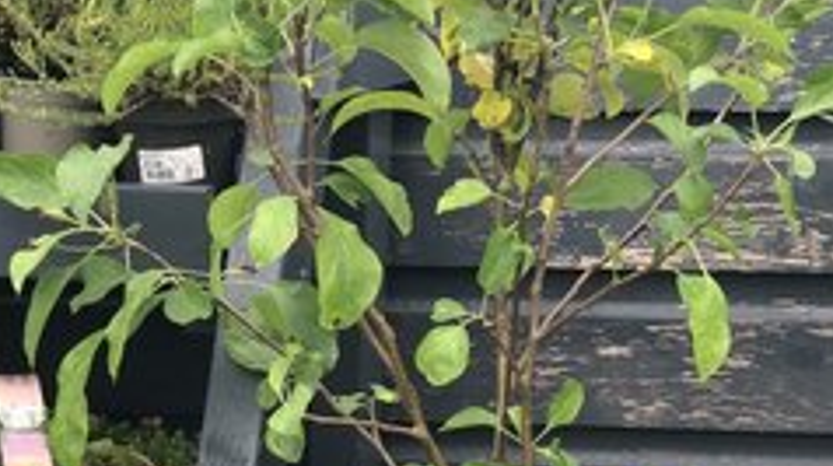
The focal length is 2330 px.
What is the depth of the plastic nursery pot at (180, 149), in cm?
223.6
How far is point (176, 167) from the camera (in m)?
2.236
